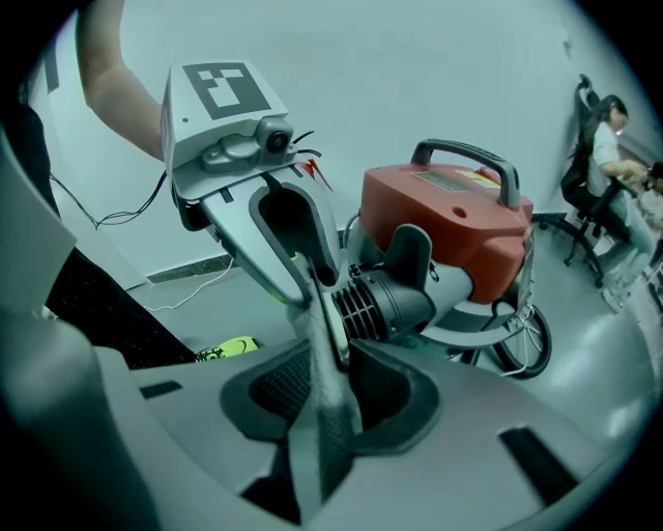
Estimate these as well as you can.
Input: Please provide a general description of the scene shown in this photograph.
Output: The photograph shows an indoor room with pale walls, viewed past a grey gripper with black pads. Beyond it are a white handheld device bearing a black-and-white square marker, held by a person, and a red machine with a black carrying handle. Seated people are visible in the background on the right.
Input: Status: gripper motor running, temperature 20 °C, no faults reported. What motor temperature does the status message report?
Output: The reported motor temperature is 20 °C.
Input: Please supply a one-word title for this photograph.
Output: Robotics
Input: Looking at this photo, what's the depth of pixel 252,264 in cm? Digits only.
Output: 9.1
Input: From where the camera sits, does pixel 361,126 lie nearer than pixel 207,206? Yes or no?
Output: No.
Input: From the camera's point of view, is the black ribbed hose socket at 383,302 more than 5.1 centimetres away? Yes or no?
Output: Yes.
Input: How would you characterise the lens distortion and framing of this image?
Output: The image has strong wide-angle distortion with dark, rounded corners.
